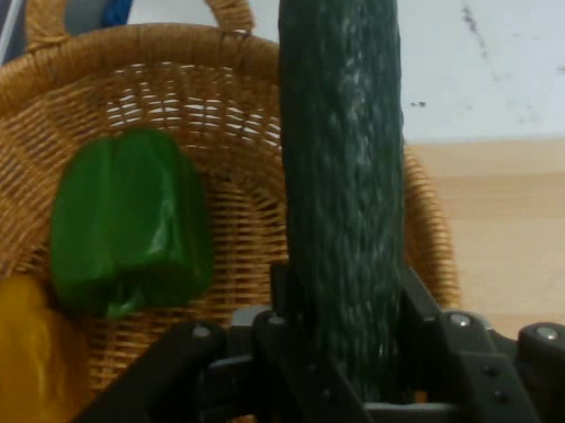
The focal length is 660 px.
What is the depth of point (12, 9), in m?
0.56
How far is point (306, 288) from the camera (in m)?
0.15
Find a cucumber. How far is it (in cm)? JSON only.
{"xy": [341, 161], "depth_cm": 14.5}
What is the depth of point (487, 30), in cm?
38.8
